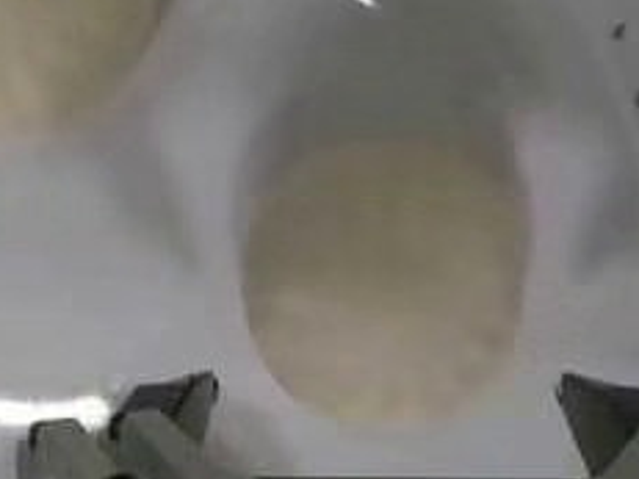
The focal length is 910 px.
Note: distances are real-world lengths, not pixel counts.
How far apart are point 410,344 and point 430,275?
0.83 inches

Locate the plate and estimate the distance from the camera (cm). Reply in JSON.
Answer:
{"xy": [117, 209], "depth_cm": 26.3}

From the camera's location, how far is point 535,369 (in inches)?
10.84

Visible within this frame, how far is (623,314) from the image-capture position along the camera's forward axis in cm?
27.2

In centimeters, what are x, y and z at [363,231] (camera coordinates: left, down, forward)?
(-1.3, -0.3, 26.4)

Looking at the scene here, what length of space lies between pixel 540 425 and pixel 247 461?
89mm

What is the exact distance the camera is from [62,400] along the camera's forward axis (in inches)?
10.52

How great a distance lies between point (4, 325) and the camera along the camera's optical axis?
264mm

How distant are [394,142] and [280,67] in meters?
0.040

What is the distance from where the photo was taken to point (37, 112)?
25.1 cm

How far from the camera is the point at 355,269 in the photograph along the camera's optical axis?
264 mm

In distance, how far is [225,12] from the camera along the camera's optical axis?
0.256 meters

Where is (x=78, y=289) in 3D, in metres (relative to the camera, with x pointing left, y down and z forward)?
(0.069, 0.014, 0.264)

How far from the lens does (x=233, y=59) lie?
0.259 metres

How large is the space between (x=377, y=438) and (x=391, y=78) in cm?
10.7
